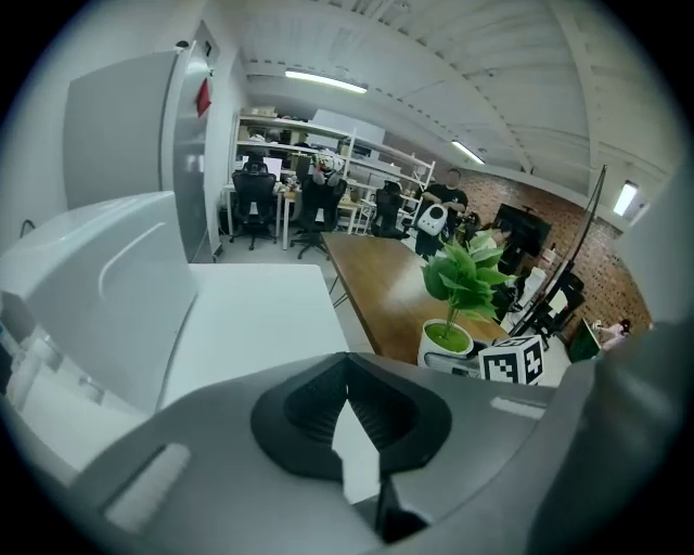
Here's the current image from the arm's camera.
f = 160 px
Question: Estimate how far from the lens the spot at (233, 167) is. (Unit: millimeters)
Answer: 2156 millimeters, roughly.

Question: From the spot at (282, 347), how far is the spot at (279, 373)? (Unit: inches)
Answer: About 10.4 inches.

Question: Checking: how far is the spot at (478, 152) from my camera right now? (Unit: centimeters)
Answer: I'd estimate 291.8 centimeters.

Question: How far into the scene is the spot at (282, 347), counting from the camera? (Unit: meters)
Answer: The spot at (282, 347) sits about 0.301 meters away.

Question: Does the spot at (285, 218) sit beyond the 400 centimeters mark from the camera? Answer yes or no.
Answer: no

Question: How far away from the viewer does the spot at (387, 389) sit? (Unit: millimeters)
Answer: Depth: 68 millimeters.

